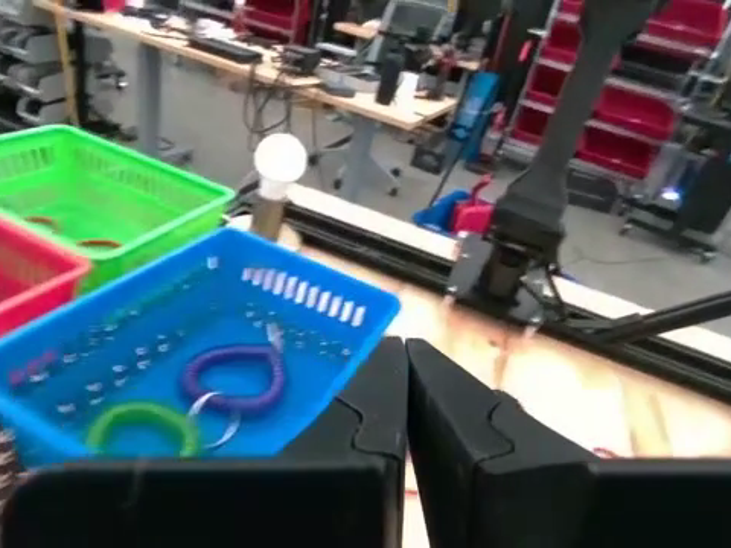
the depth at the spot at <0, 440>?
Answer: It's 20.1 cm away.
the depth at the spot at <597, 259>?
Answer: It's 297.6 cm away.
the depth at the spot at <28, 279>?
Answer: It's 23.8 cm away.
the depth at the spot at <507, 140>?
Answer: It's 383.4 cm away.
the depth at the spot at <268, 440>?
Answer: It's 22.5 cm away.
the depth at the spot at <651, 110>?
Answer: It's 348.1 cm away.
